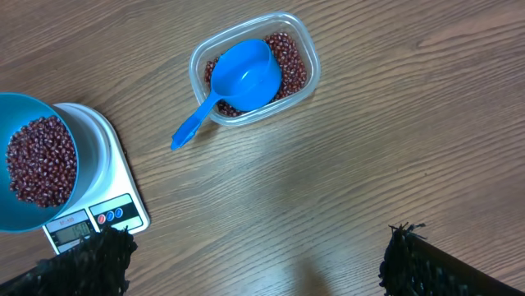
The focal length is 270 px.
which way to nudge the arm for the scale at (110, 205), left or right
Going by the photo, left.

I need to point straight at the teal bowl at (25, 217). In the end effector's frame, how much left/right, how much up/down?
It's 305 millimetres to the left and 153 millimetres down.

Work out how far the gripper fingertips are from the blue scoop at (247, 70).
Around 284 millimetres to the blue scoop at (247, 70).

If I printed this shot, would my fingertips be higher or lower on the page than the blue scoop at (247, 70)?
The fingertips are lower in the shot.

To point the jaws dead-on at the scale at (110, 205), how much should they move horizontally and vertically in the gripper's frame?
Aligning the claw with the scale at (110, 205) in the gripper frame takes 227 millimetres to the left and 175 millimetres down.

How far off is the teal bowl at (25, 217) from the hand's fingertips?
Looks like 394 millimetres.

